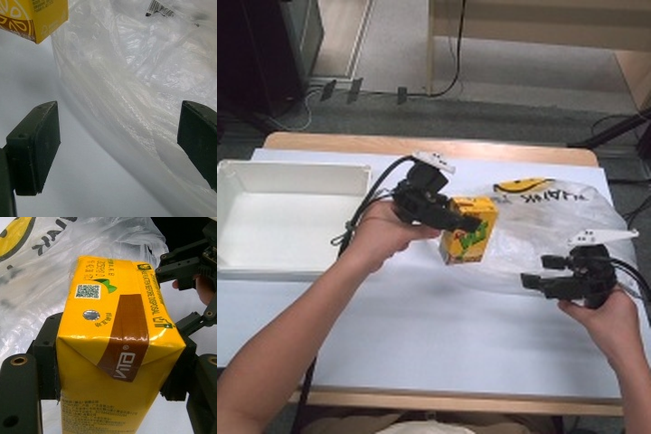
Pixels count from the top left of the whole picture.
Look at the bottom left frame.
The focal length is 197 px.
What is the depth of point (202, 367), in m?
0.067
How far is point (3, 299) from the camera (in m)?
0.251
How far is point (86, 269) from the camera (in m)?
0.105
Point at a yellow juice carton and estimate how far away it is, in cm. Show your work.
Position in the image: (115, 353)
Endpoints: (56, 345), (184, 345)
Span in the image = 184 - 56 = 128 px
True span: about 4.6 cm
Distance from the camera = focal length * true span / span in the image = 197 * 4.6 / 128 = 7.1 cm
